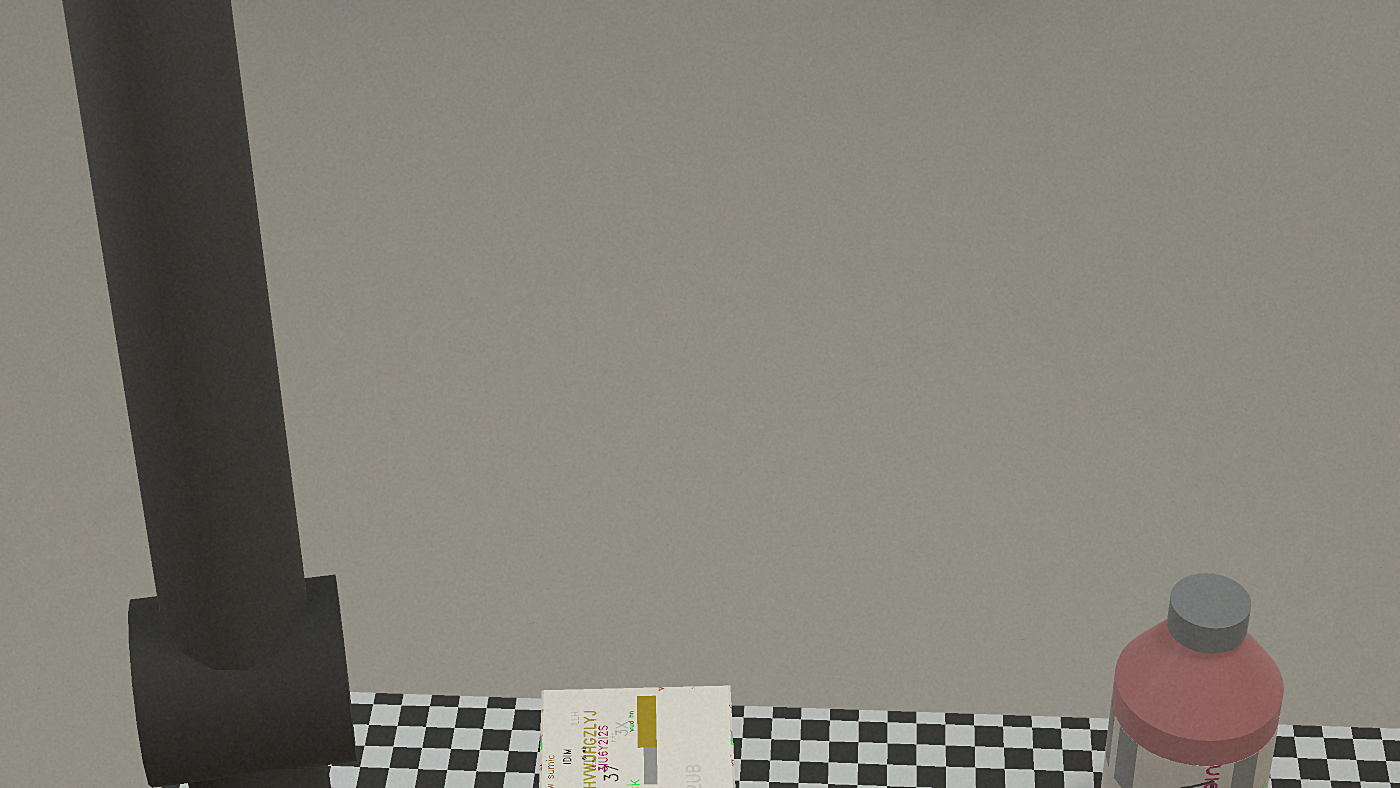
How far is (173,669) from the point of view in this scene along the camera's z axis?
92.8 cm

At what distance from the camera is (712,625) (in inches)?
86.27

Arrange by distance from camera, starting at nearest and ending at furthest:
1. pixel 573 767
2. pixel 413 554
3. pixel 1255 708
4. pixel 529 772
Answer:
pixel 573 767 → pixel 1255 708 → pixel 529 772 → pixel 413 554

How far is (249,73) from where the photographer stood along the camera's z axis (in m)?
2.819

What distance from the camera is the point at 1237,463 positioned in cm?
233.7

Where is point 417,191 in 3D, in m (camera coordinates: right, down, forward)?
(-0.268, -0.192, 2.655)

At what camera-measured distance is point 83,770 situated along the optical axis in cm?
207.7

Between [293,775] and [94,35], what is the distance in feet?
0.915

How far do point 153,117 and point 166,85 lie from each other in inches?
0.44

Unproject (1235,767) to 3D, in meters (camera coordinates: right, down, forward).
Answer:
(0.203, 0.141, 1.059)

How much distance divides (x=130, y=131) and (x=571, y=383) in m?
1.596

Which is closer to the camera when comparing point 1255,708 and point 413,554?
point 1255,708

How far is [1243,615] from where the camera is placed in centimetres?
103.9

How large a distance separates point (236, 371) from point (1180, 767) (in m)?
0.401

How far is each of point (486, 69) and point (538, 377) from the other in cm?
50.3

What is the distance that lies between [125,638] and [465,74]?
0.838 metres

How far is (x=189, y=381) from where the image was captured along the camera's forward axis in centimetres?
87.6

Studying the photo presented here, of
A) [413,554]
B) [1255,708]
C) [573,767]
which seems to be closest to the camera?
[573,767]

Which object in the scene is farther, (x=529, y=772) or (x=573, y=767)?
(x=529, y=772)

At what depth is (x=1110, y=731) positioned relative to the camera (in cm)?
108.7

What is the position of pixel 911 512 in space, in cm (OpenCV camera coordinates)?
(17.3, 9.7, 229.3)

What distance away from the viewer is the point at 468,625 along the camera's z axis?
7.197ft
